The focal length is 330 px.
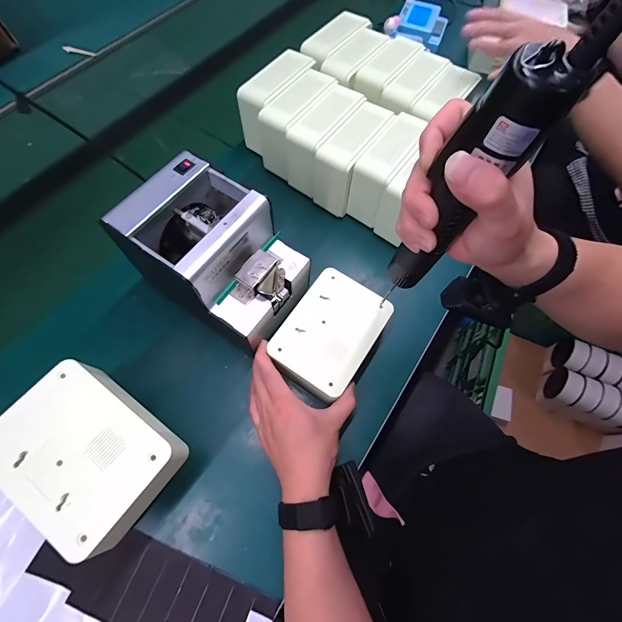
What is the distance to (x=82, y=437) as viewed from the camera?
0.287 metres

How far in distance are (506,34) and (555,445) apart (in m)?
0.933

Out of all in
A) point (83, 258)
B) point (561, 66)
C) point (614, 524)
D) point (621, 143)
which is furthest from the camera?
point (83, 258)

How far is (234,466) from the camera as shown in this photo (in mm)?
389

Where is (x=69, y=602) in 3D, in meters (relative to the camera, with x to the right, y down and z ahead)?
(-0.234, 0.282, 0.320)

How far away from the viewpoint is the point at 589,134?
521 millimetres

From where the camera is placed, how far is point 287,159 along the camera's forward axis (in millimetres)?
501

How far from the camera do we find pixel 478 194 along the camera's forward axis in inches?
7.17

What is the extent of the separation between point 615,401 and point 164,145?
1.190m

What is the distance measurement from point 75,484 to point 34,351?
0.320m

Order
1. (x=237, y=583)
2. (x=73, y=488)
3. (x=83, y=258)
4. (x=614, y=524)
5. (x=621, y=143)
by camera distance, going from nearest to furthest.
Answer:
(x=73, y=488) → (x=237, y=583) → (x=614, y=524) → (x=621, y=143) → (x=83, y=258)

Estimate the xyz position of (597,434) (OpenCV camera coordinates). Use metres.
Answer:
(0.806, 0.348, 0.931)

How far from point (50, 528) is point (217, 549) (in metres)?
0.160

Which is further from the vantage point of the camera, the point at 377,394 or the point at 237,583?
the point at 377,394

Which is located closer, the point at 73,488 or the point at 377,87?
the point at 73,488

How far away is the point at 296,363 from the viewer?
0.378 metres

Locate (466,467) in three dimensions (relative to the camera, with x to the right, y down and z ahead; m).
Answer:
(0.236, 0.238, 0.503)

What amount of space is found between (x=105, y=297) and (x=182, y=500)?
0.425m

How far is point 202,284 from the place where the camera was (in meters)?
0.329

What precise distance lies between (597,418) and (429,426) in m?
0.737

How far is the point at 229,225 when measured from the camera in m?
0.335

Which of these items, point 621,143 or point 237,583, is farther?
point 621,143

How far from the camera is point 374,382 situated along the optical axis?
1.446 feet
